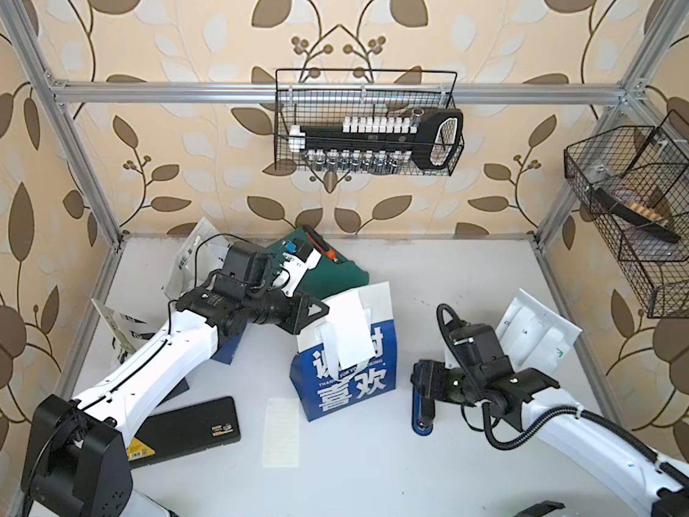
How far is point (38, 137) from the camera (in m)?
0.936
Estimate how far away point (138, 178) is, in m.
1.121
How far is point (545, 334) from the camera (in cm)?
78.4
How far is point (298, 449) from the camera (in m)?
0.868
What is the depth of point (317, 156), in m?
0.883
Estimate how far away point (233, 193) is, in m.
1.155
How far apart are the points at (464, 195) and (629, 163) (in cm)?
35.5
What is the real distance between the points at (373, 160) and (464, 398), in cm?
47.7
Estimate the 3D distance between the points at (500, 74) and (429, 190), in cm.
30.6
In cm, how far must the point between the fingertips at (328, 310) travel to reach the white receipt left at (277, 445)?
29.7
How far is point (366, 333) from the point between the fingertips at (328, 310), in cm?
8.7
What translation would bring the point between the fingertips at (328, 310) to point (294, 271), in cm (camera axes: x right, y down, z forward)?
-5.8, -6.7, -7.2
